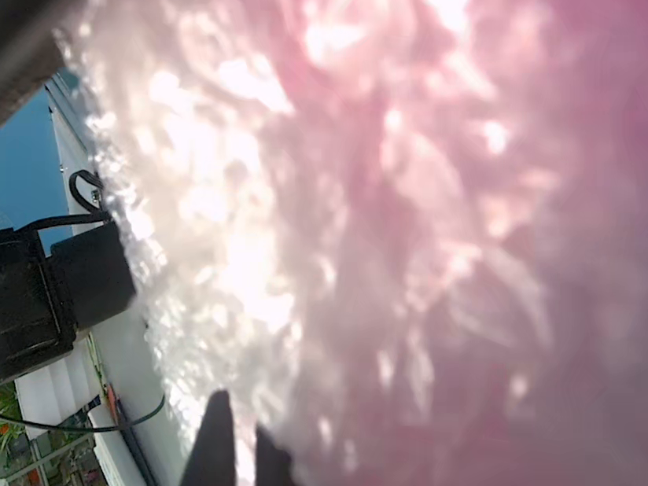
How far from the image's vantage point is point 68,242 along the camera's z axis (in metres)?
0.353

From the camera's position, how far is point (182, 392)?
120 millimetres

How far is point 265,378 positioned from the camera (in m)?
0.114

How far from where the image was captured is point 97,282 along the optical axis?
0.356 metres

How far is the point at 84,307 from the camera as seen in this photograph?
0.356m

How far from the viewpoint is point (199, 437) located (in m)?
0.083

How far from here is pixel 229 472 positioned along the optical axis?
85mm

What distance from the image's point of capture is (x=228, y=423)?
0.098 m

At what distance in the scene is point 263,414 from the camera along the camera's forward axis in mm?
113
